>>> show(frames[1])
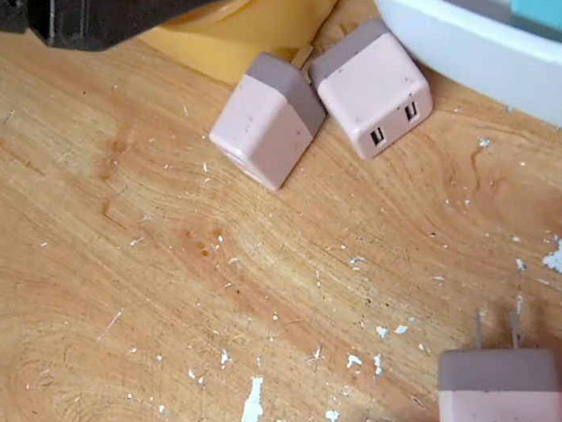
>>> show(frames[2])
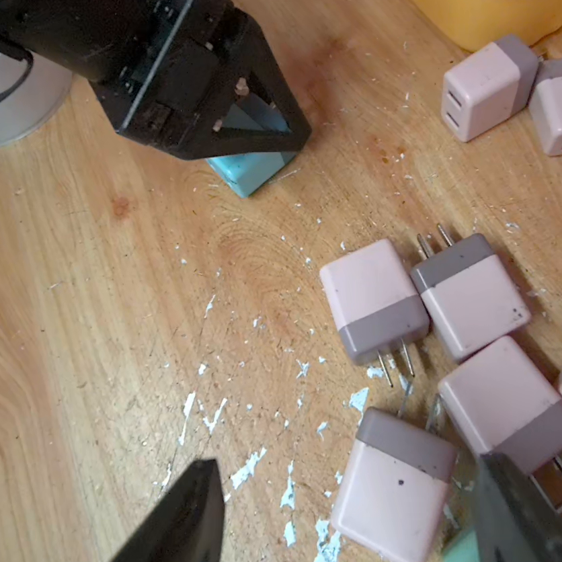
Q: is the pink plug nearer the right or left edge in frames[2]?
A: right
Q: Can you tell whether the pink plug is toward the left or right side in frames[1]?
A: right
